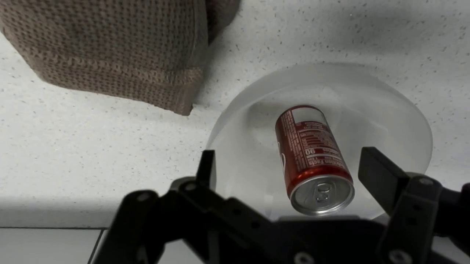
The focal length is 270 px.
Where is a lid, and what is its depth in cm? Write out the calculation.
Pixel: (322, 194)
Opposite edges: (291, 201), (353, 188)
Size in the image = √((353 − 291)² + (201 − 188)²) = 63 px
Real size ≈ 5.4 cm
Distance = focal length × real size ÷ size in the image = 270 × 5.4 ÷ 63 = 23.1 cm
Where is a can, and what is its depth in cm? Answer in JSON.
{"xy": [317, 175], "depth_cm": 21.6}
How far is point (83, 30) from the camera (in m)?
0.175
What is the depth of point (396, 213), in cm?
8.6
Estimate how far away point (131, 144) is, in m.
0.332
